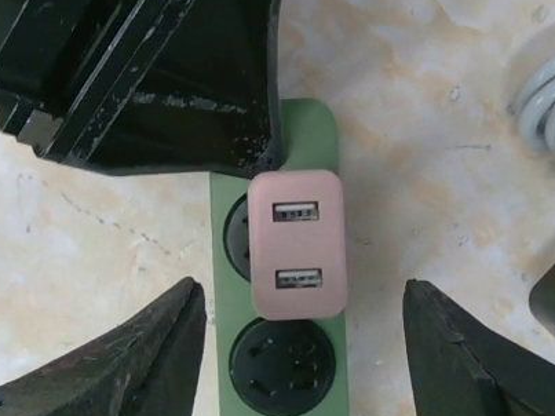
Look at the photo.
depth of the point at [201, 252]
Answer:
24.0 cm
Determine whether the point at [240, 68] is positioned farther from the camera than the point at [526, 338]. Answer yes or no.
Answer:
No
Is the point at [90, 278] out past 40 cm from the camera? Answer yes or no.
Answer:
No
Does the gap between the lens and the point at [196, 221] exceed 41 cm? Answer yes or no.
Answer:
No
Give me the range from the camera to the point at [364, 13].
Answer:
23.5 cm
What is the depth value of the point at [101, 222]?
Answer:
24.3 cm
